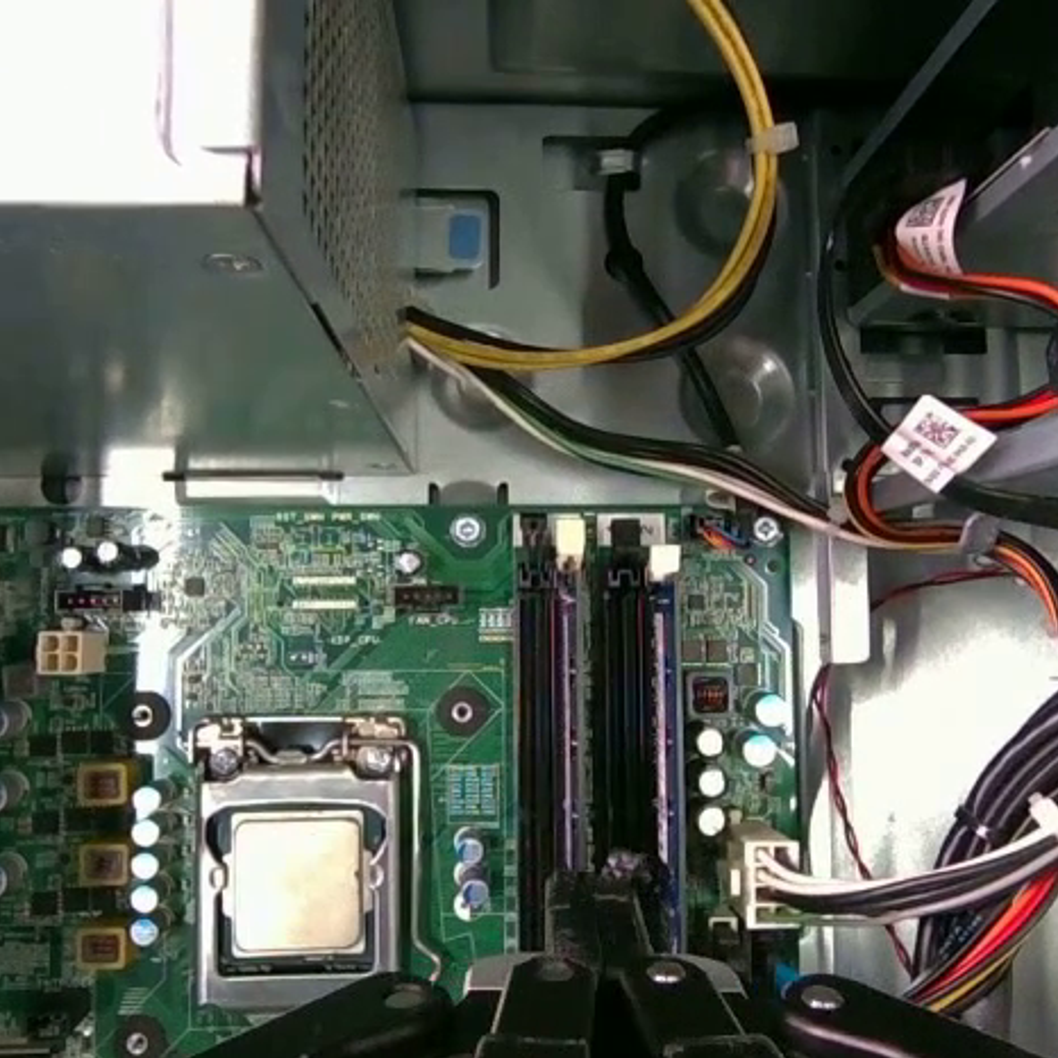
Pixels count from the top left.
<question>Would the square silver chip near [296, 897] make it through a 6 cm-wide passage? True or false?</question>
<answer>true</answer>
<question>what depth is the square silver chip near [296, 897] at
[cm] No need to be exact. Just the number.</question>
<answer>21</answer>
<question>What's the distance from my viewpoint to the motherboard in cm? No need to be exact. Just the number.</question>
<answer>21</answer>
